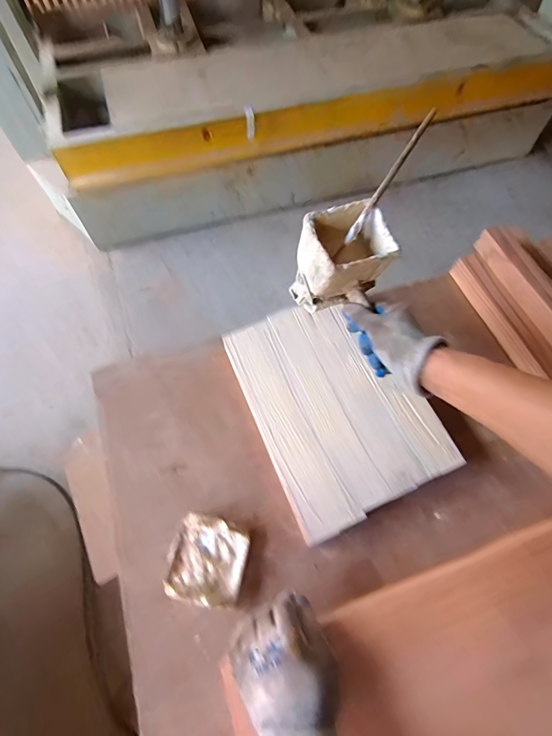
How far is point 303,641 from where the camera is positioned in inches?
16.05

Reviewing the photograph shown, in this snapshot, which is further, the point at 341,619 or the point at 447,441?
the point at 447,441

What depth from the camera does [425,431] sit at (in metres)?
0.61

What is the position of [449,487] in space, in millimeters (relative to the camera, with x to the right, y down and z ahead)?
(297, 205, 626)

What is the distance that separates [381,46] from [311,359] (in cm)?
165.0

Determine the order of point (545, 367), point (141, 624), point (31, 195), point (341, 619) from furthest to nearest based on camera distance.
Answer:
point (31, 195)
point (545, 367)
point (141, 624)
point (341, 619)

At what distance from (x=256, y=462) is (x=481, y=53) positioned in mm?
1842

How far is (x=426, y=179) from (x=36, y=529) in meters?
2.31

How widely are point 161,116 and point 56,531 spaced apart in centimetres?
173.2

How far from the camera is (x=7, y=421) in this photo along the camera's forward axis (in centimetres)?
150.0

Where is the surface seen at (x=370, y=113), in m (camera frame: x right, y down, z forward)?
(0.417, -1.118, 1.603)

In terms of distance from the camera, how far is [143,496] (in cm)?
58.9

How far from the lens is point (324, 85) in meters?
1.73

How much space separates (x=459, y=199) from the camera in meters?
1.85

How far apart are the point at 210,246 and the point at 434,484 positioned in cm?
152.6

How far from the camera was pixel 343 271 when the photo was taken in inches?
18.57

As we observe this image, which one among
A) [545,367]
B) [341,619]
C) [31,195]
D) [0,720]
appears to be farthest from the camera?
[31,195]

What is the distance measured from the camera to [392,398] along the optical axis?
25.08 inches

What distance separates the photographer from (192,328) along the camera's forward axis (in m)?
1.51

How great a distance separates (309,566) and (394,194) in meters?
1.82

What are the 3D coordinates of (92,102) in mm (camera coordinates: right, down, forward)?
(-875, -1265, 1740)

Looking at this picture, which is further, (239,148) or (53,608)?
(239,148)

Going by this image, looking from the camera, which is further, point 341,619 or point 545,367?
point 545,367
